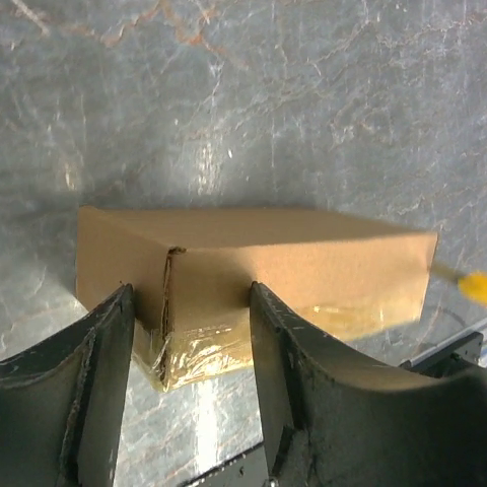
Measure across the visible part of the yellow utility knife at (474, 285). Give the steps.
Actual span ≈ 1.5 cm
Edges: (470, 299), (480, 272)
Span in pixels = √((480 - 470)² + (299 - 272)²) = 29 px
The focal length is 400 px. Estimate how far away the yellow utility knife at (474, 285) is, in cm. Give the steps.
Depth = focal length · actual span / span in pixels = 400 · 1.5 / 29 = 20.7 cm
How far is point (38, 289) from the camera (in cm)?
19.8
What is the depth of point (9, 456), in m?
0.055
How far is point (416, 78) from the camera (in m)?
0.338
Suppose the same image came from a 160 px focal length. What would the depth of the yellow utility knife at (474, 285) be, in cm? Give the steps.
Depth = focal length · actual span / span in pixels = 160 · 1.5 / 29 = 8.3 cm
